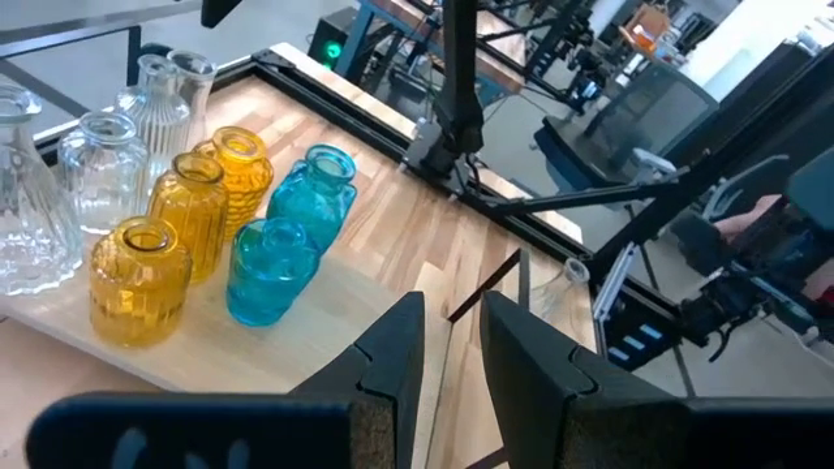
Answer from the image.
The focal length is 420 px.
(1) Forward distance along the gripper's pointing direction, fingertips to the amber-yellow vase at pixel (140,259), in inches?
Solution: Close to 5.8 inches.
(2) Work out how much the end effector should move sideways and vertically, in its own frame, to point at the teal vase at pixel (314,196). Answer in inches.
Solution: Move 4.0 inches left and 1.4 inches down.
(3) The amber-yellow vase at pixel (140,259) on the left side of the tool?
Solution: yep
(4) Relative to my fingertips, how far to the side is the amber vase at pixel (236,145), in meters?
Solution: 0.173 meters left or so.
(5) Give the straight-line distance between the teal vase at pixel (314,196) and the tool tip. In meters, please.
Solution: Roughly 0.284 meters.
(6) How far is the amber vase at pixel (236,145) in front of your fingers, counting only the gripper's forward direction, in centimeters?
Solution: 27.9 centimeters from the fingertips.
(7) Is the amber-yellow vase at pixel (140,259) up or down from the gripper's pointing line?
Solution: It's down in the gripper's frame.
